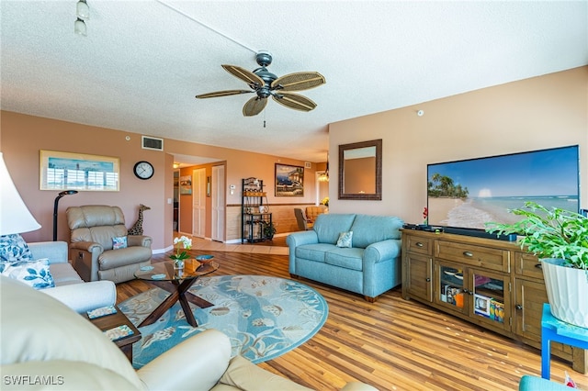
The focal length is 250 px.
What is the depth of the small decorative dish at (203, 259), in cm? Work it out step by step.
Edges: (195, 259), (213, 257)
Real size ~ 22.1 cm
Size in the image = sqrt((213 - 195)**2 + (259 - 257)**2) = 18 px
Depth = focal length * real size / size in the image = 250 * 22.1 / 18 = 306.9 cm
